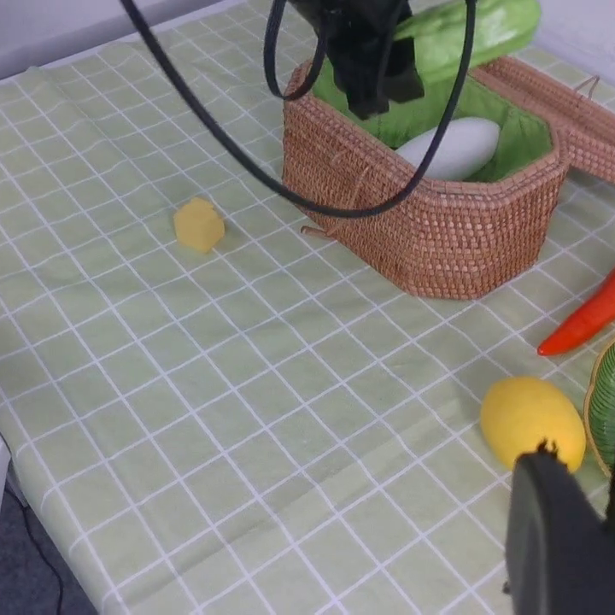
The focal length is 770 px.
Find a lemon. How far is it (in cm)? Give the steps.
Location: (533, 422)
Opposite edges: (479, 421), (582, 424)
Size in pixels = √((582 − 479)² + (424 − 421)²) = 103 px
True size ≈ 7.2 cm
Depth = focal length × true size ÷ size in pixels = 770 × 7.2 ÷ 103 = 53.8 cm
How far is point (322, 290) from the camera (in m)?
0.723
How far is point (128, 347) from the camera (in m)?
0.680
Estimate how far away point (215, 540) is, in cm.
55.5
